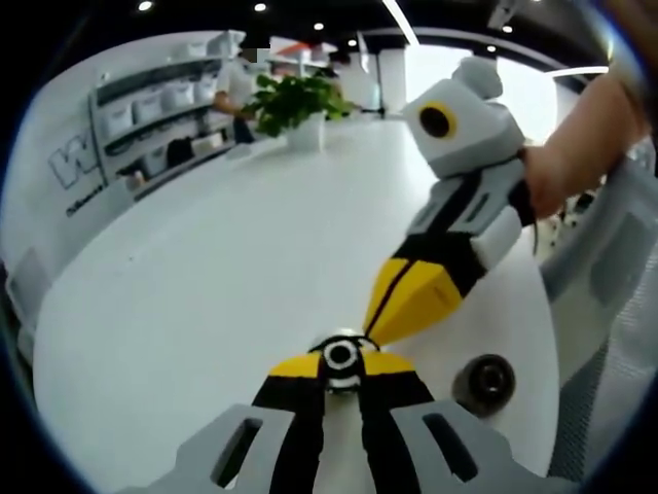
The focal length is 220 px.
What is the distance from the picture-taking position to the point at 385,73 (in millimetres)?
3624

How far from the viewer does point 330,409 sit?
0.11 m

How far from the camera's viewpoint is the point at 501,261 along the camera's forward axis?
0.620 feet

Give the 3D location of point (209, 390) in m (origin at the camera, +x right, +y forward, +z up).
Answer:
(-0.093, 0.117, -0.101)

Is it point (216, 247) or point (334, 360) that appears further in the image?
point (216, 247)

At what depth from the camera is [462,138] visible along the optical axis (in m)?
0.10

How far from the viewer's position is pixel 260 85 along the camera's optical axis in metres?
0.55

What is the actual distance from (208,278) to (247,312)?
80 millimetres

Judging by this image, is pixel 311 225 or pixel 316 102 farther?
pixel 316 102

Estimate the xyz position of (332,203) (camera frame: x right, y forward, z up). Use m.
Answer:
(-0.005, 0.324, 0.075)

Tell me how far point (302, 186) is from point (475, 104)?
340 mm

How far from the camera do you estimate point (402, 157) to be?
50.5 cm

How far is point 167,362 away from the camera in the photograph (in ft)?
0.43

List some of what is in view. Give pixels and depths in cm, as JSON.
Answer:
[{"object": "small metal wheel", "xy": [339, 355], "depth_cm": 11.8}]

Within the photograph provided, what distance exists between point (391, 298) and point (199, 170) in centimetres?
96.4

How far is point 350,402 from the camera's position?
11.2 centimetres

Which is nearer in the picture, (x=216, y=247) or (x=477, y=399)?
(x=477, y=399)

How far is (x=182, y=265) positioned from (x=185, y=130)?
2569 millimetres
